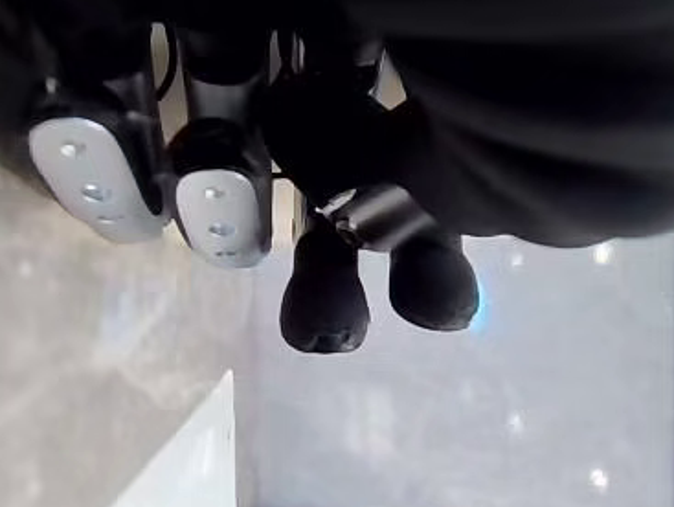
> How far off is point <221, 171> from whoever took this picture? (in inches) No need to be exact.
Roughly 4 in.
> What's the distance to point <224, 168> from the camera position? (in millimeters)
Its depth is about 91 mm.
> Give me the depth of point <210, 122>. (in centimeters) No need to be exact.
It's 9 cm away.
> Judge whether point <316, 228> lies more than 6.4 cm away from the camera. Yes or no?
yes
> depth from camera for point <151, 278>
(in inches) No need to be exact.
Estimated at 6 in.
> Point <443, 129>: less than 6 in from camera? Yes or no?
yes
